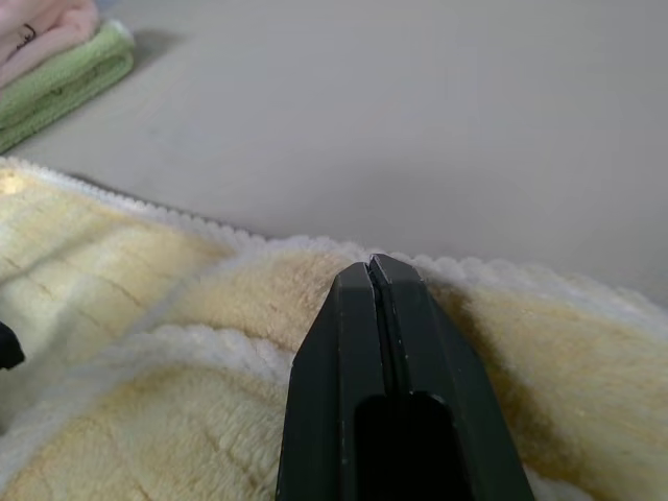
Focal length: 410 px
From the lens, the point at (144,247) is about 0.147 m away.
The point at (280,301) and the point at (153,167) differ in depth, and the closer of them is the point at (280,301).
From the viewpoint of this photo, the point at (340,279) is 0.083 m away.
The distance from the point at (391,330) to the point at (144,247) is 0.110 m.
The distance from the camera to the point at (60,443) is 0.084 m.
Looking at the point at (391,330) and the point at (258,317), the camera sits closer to the point at (391,330).
